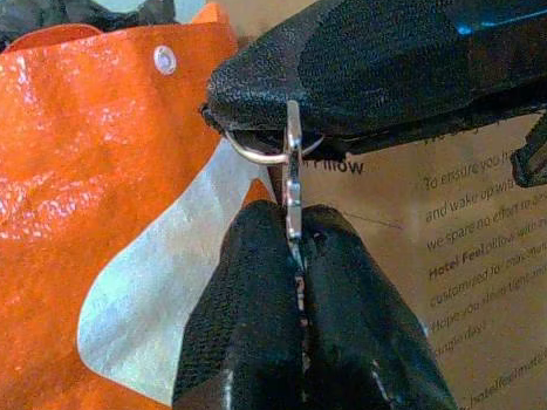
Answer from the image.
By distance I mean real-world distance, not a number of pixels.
[request] Quick check: how far is pixel column 9, row 280 from pixel column 423, row 131? Tell me briefly.
[reply] They're about 143 mm apart.
[request] If I drew a straight line from pixel column 84, row 168 to pixel column 102, row 327, how long would it be? Tell me briefly.
[reply] The distance is about 62 mm.
[request] Give me the range from the camera to pixel column 9, row 280. Tell me briefly.
[reply] It's about 161 mm away.
[request] Check which of pixel column 455, row 309 and pixel column 84, row 168 is farther from the camera. Tell me briefly.
[reply] I'd go with pixel column 455, row 309.
[request] I want to know how far pixel column 265, row 98 is from pixel column 224, row 289. Tell me briefly.
[reply] That's roughly 35 mm.
[request] Give me the depth of pixel column 265, row 98. Tell me briefly.
[reply] 84 mm or so.
